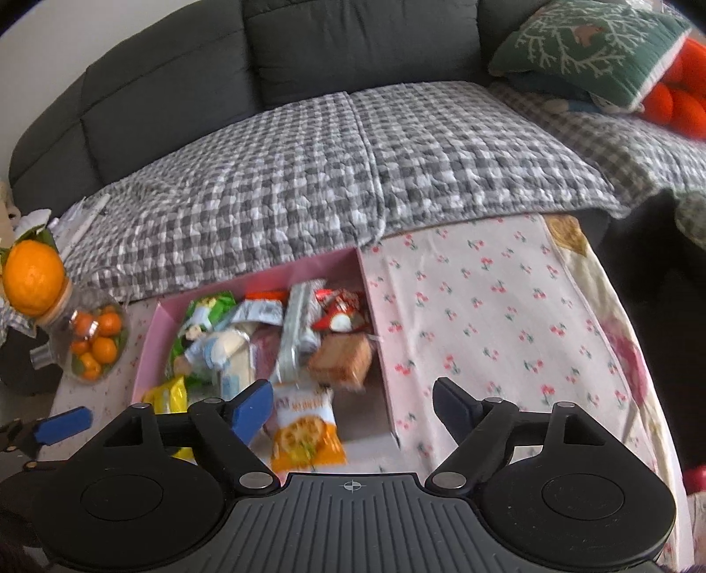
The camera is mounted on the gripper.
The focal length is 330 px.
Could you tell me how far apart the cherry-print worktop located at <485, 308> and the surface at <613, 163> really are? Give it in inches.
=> ~13.2 inches
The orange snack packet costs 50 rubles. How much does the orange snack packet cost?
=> 50 rubles
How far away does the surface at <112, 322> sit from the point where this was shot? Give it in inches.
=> ~14.3 inches
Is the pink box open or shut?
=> Open
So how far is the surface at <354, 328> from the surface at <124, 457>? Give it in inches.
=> ~9.2 inches
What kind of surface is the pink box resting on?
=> A table with a patterned tablecloth
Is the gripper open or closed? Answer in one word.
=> Open
